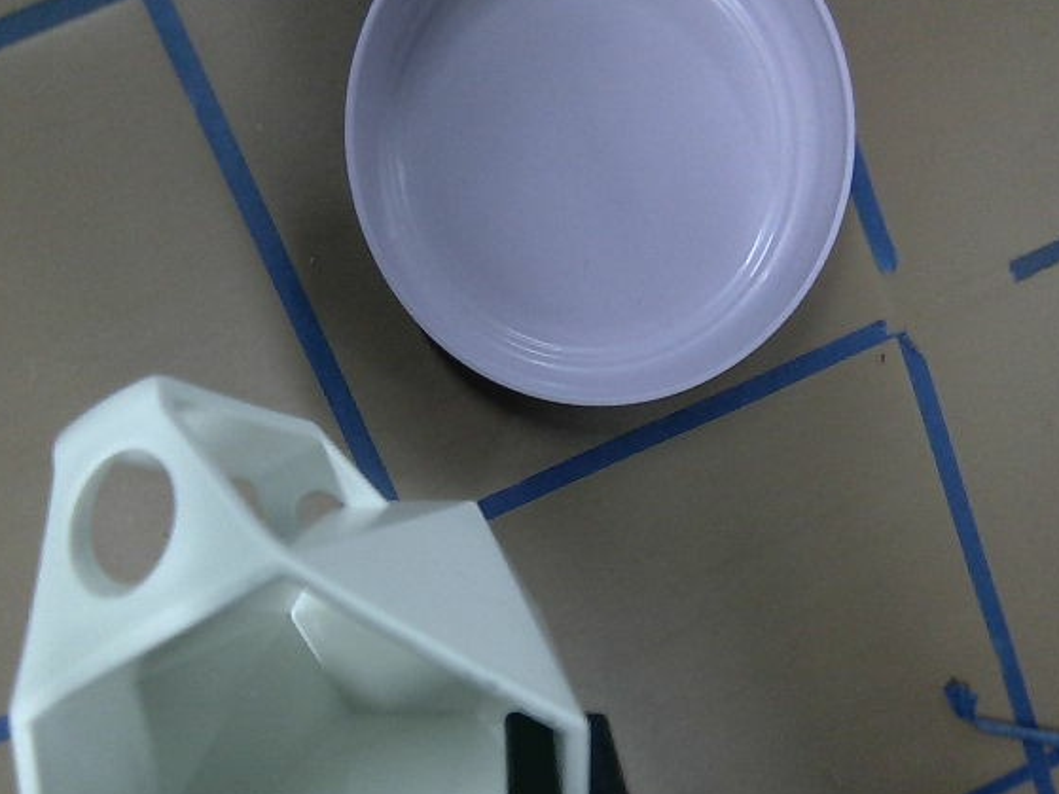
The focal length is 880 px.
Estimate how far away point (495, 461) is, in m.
0.371
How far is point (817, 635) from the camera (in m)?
0.409
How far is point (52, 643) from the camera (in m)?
0.165
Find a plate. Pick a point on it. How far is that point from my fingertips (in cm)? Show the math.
Where the fingertips would meet: pixel (565, 759), depth ≈ 16.0 cm
Plate: pixel (599, 175), depth ≈ 35.4 cm
Ahead = object depth − fingertip depth = 35.4 − 16.0 = 19.4 cm
Right of the fingertips ≈ 2.8 cm
Down from the fingertips ≈ -16.5 cm
Straight-line distance = √(ahead² + right² + down²) = √(19.4² + 2.8² + (-16.5)²) = 25.6 cm
